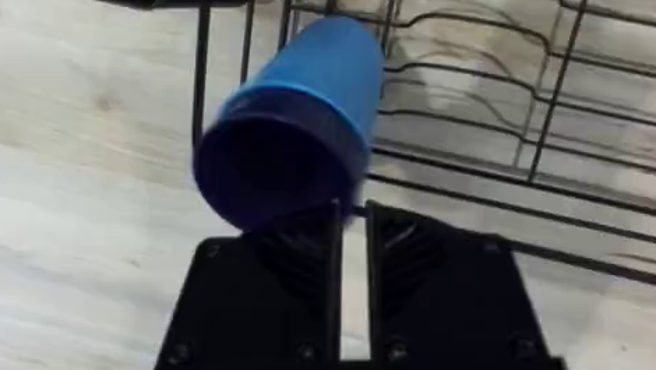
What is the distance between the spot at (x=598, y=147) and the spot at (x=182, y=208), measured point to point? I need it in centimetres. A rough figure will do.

approx. 30 centimeters

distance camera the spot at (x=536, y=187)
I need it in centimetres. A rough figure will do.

approx. 33 centimeters

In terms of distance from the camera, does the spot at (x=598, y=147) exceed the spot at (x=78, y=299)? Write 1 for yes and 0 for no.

0

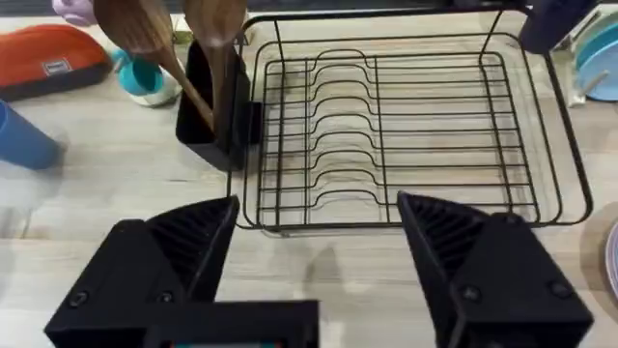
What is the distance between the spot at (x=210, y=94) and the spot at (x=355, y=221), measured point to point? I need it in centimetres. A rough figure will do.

approx. 26 centimeters

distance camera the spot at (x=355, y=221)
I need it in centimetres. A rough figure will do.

approx. 47 centimeters

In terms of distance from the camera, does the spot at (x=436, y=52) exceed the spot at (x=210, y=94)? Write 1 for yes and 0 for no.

1

